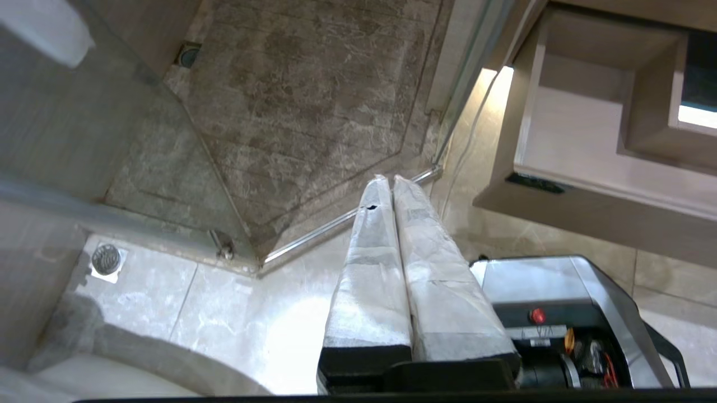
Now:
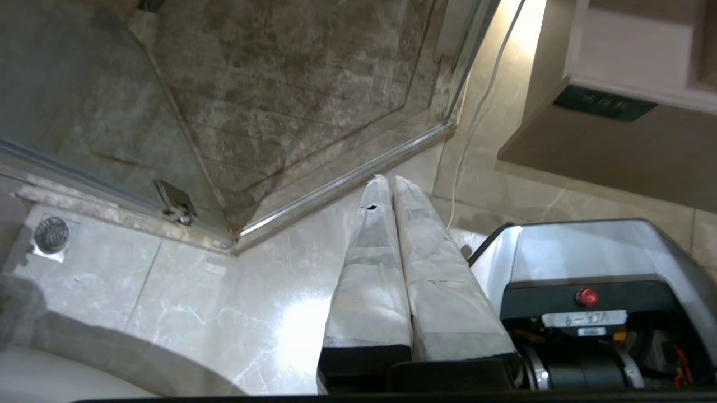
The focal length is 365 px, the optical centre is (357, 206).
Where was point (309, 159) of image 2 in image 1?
[321, 197]
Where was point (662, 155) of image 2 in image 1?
[588, 213]
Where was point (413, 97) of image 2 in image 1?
[407, 144]
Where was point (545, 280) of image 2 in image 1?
[506, 302]
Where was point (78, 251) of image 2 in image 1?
[129, 273]
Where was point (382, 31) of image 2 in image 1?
[381, 86]
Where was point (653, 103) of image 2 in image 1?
[571, 186]
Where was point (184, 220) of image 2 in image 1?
[229, 257]
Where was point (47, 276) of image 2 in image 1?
[103, 294]
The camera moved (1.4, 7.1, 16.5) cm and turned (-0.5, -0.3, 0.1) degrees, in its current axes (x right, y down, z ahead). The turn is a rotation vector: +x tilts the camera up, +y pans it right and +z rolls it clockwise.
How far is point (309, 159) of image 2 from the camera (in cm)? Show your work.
Same point in image 1: (321, 197)
Lens distortion: small
Corrected for the turn = (321, 197) rotated by (0.5, 0.3, -0.1) degrees = (323, 194)
Disparity in y = 194 - 159 = 35 px
Pixels from centre = 194 - 206 = -12 px
Depth = (focal length × move down - pixels from centre × move ahead) / disparity = (365 × 7.1 - (-12) × 16.5) / 35 = (2591.5 - (-198)) / 35 = 2789.5 / 35 = 79.7 cm
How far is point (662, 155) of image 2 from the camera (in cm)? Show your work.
Same point in image 1: (588, 213)
Lens distortion: small
Corrected for the turn = (588, 213) rotated by (0.5, 0.3, -0.1) degrees = (591, 209)
Disparity in x = 591 - 662 = -71 px
Pixels from centre = 591 - 357 = 234 px
Depth = (focal length × move right - pixels from centre × move ahead) / disparity = (365 × 1.4 - 234 × 16.5) / (-71) = (511 - 3861) / (-71) = -3350 / (-71) = 47.2 cm
